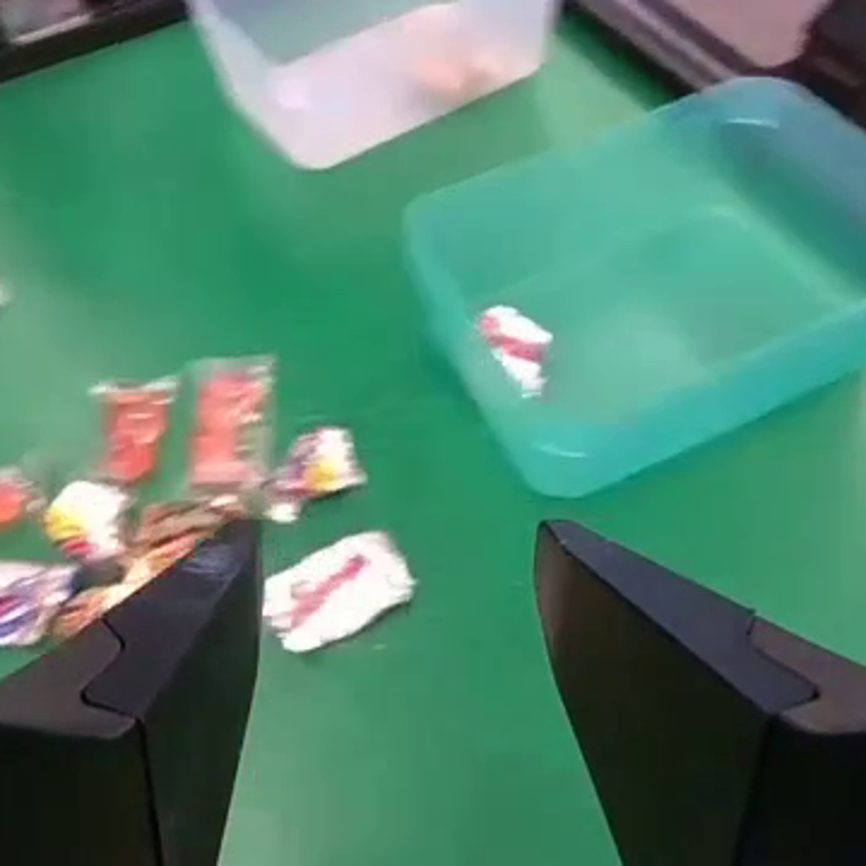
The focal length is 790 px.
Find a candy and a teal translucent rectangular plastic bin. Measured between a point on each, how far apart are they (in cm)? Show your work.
Candy: at (345, 585), depth: about 28.8 cm
Teal translucent rectangular plastic bin: at (725, 244), depth: about 36.9 cm
Gap across the image: about 23.1 cm
Depth gap = 36.9 - 28.8 = 8.1 cm
Total distance = sqrt(gap across the image^2 + depth gap^2) = sqrt(23.1^2 + 8.1^2) = 24.5 cm
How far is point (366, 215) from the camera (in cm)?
40.9
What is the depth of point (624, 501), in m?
0.30
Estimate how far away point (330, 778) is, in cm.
25.7
